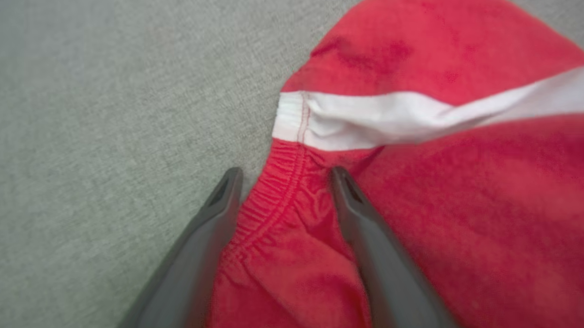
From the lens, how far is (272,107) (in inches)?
4.01

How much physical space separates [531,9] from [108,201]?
224mm

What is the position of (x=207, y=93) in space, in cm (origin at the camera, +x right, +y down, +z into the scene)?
(-3.8, -3.2, 10.4)

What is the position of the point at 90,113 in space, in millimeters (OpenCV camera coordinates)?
(-95, -24, 105)

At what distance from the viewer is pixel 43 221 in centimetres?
9.9

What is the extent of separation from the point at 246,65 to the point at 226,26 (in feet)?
0.08

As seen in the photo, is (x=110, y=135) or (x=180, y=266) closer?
(x=180, y=266)

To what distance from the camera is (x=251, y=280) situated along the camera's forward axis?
8.8 cm

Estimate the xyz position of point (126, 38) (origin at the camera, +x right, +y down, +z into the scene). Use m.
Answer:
(-0.084, -0.063, 0.112)

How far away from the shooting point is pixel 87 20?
0.12 m

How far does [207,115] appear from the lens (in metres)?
0.10

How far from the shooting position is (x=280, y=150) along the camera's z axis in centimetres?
10.0

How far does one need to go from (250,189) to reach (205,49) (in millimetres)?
70

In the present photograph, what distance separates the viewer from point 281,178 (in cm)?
9.9

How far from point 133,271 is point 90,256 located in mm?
21

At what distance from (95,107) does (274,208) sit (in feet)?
0.32

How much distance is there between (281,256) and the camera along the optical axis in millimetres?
90

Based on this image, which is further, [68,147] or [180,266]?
[68,147]

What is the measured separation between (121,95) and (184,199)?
0.06 metres

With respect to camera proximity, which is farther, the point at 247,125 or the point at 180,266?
the point at 247,125

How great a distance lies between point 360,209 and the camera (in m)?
0.08
